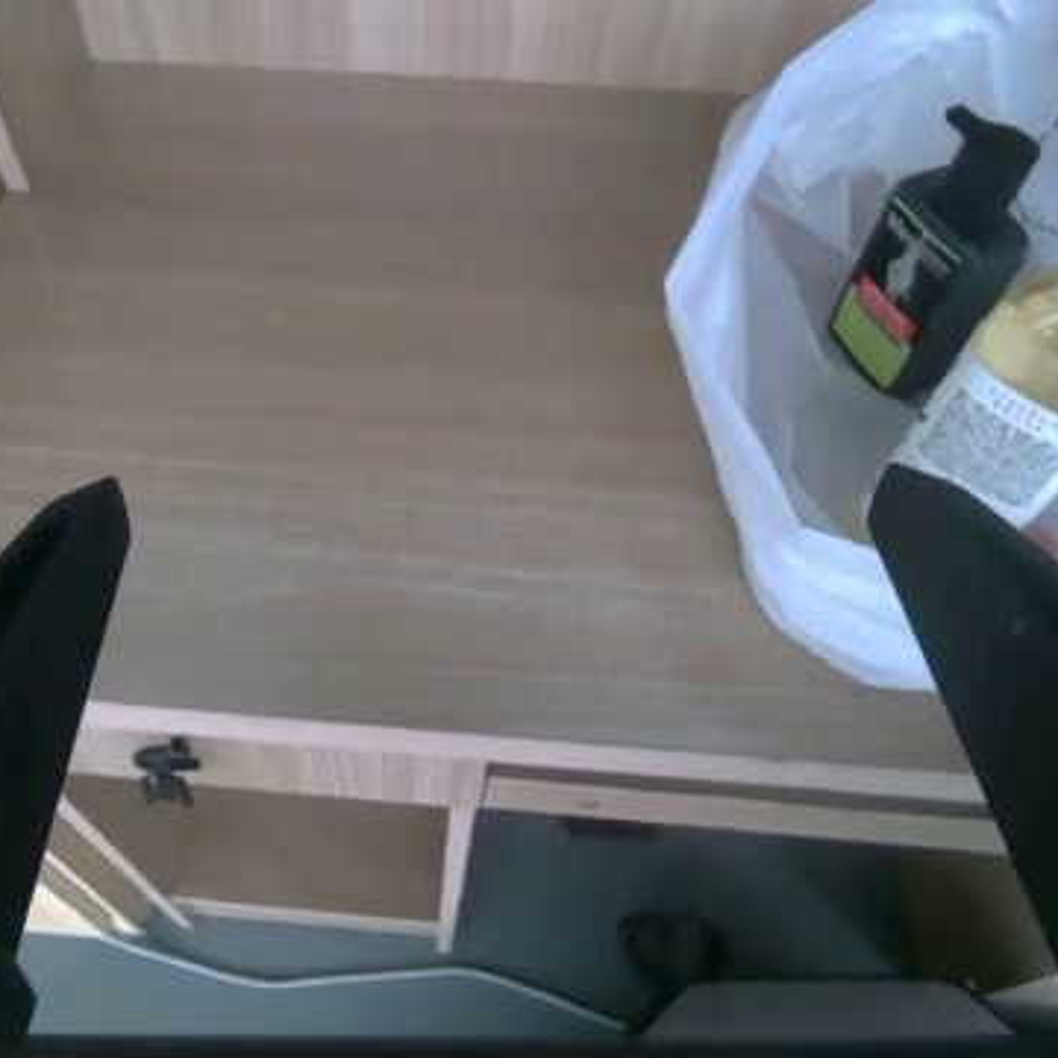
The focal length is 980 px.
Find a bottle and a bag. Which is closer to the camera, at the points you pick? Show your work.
Bottle: at (944, 251), depth ≈ 42.5 cm
Bag: at (839, 130), depth ≈ 53.4 cm
Compare the depths: 42.5 < 53.4
Answer: bottle
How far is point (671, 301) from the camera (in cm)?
40.3
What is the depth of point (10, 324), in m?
0.521
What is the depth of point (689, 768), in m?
0.397
